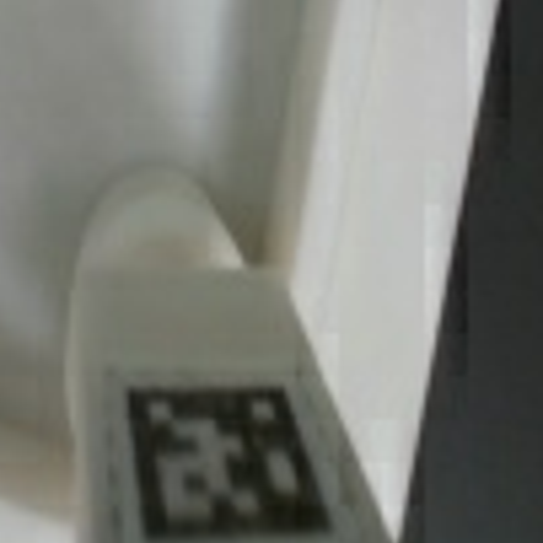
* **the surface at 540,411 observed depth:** 193mm
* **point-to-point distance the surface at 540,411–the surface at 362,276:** 66mm
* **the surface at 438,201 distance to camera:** 149mm
